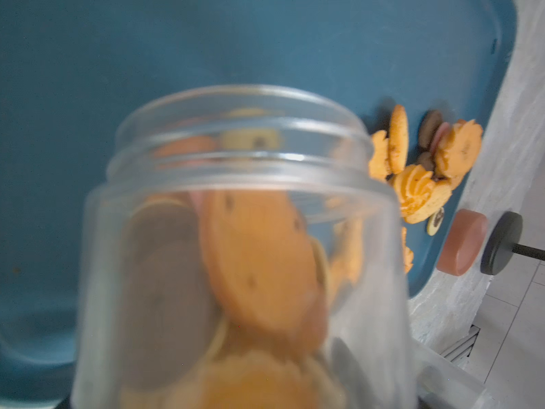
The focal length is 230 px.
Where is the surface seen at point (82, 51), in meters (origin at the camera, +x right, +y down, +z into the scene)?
(-0.061, -0.046, 0.068)

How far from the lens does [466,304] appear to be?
487 mm

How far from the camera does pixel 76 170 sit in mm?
73

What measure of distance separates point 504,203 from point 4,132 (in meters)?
0.592

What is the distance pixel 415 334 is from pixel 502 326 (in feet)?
1.255

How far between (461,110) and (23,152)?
1.024 ft

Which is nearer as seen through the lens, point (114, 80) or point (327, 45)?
point (114, 80)

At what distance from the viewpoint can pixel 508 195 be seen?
1.406ft

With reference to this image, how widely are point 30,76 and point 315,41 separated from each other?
11.8 centimetres

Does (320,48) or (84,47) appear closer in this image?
(84,47)

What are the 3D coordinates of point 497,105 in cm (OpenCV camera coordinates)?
(24.6, -10.2, 29.5)

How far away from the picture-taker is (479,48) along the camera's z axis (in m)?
0.225

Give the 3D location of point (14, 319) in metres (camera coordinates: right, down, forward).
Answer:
(-0.095, 0.039, 0.070)

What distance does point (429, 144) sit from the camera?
20.6 cm

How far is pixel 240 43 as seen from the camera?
0.099 m

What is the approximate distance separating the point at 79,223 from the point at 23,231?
0.61 inches

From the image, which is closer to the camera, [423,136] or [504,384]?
[423,136]

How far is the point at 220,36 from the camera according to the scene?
9.3 centimetres

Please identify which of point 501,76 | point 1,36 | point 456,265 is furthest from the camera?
point 456,265

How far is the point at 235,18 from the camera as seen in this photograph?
3.74 inches

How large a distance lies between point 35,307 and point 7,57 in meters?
0.079

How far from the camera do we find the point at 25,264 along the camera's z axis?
0.068 meters

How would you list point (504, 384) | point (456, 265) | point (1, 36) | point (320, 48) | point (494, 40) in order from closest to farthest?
point (1, 36), point (320, 48), point (494, 40), point (456, 265), point (504, 384)
